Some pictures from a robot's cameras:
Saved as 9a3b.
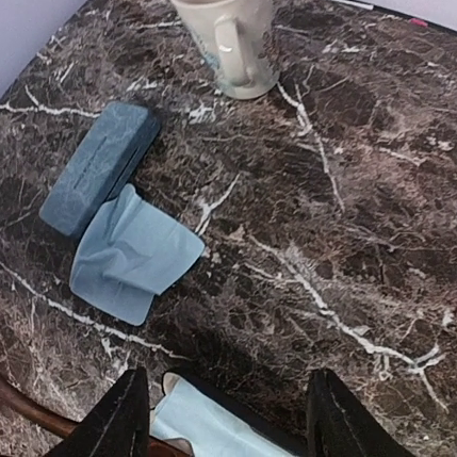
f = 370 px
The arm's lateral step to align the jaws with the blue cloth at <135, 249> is 3.6 in left.
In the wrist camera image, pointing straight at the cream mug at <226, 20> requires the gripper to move up.
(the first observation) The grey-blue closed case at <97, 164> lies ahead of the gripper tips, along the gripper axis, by 11.2 in.
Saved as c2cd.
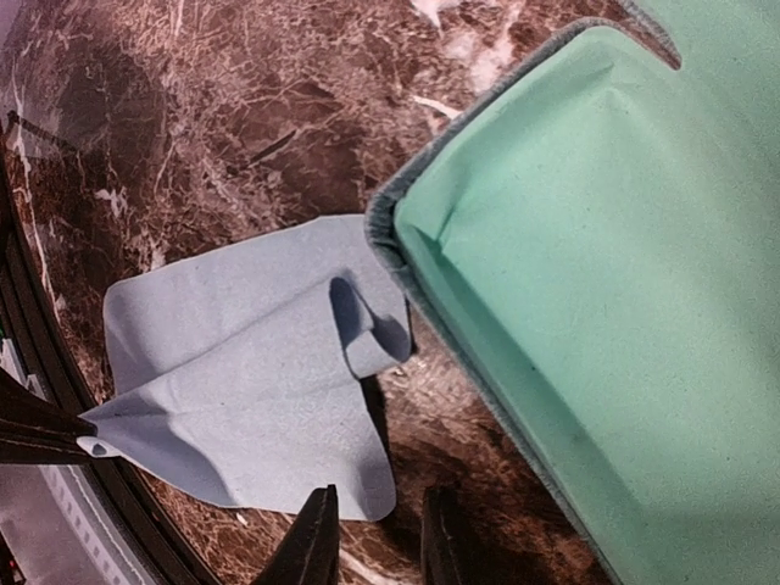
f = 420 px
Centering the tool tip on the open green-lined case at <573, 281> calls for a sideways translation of 1.5 in right.
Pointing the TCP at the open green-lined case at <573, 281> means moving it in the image up.
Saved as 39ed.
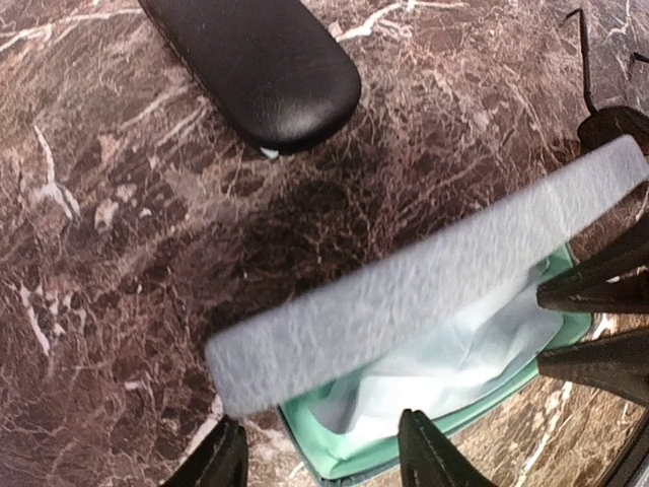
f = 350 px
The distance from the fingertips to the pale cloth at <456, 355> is 2.8 in.
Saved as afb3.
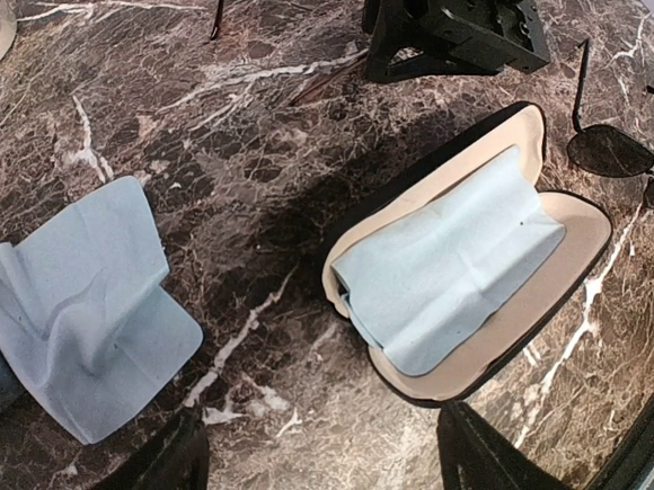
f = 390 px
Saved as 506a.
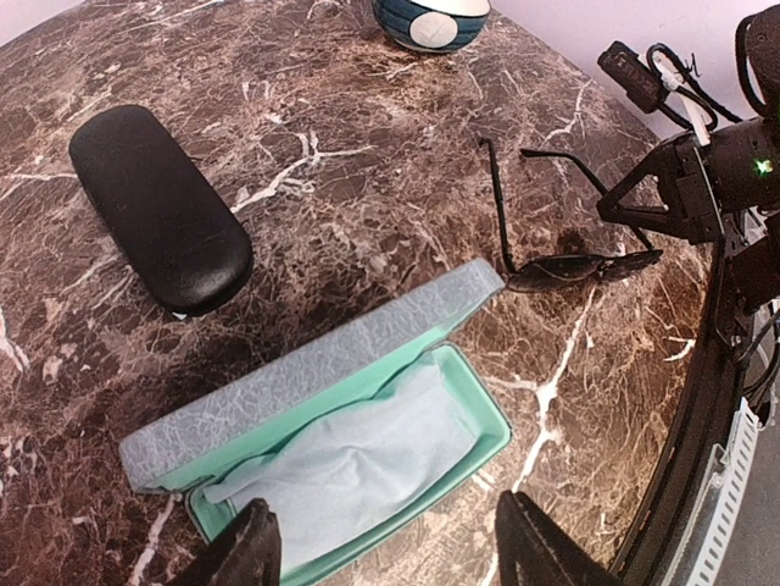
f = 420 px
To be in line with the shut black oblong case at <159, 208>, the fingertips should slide 4.7 in left.
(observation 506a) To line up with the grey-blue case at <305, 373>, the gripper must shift left.
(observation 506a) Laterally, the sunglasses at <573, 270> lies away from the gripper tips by 5.0 in right.
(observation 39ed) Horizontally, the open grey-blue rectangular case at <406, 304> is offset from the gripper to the right.
